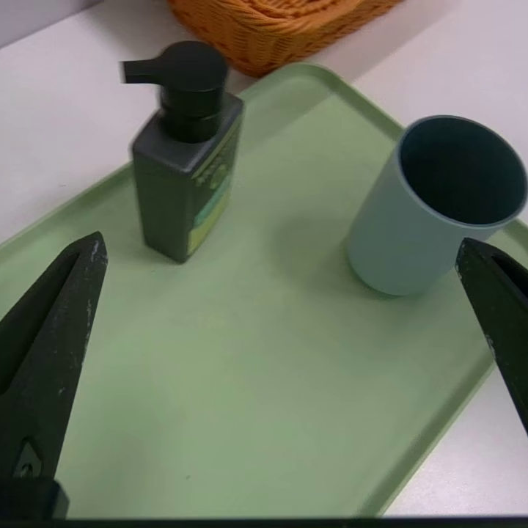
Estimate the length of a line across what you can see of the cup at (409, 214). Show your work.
True size ≈ 11.3 cm
Edge pixels: (350, 262), (502, 139)
Size in pixels = sqrt((502 - 350)^2 + (262 - 139)^2) = 196 px
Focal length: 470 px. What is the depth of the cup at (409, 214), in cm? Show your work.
Depth = focal length * true size / size in pixels = 470 * 11.3 / 196 = 27.1 cm
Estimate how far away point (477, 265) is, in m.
0.113
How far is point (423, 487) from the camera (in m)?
0.273
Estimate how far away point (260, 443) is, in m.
0.273
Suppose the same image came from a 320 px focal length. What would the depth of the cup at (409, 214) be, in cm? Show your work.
Depth = focal length * true size / size in pixels = 320 * 11.3 / 196 = 18.4 cm
